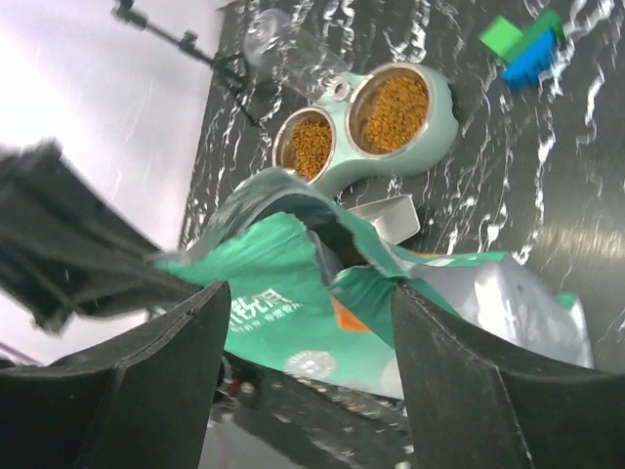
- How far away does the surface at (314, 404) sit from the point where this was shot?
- Around 23.7in.
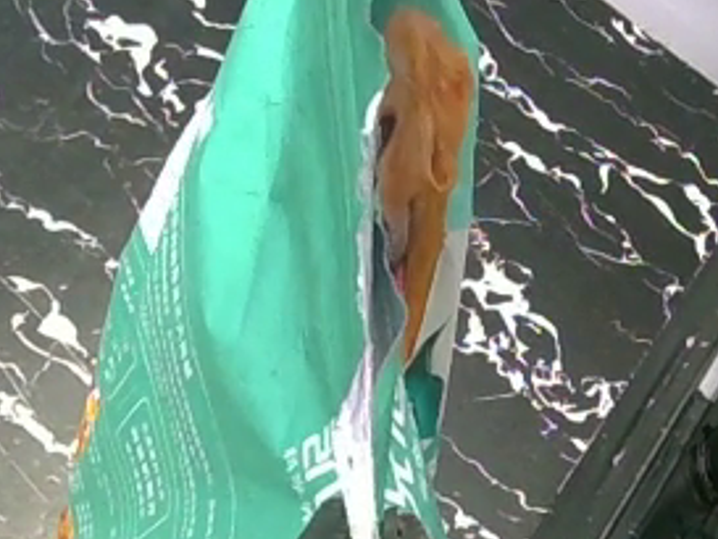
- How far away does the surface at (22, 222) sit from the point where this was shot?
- Around 21.3in.
